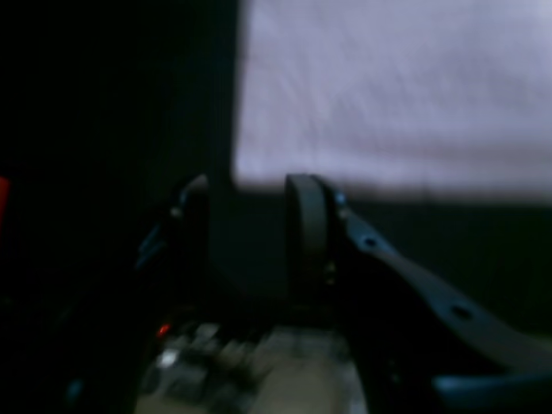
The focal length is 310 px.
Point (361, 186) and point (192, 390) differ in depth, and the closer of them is point (192, 390).
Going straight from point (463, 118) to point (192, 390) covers 233 millimeters.
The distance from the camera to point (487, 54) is 223 millimeters.
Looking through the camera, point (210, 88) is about 219 millimeters away.
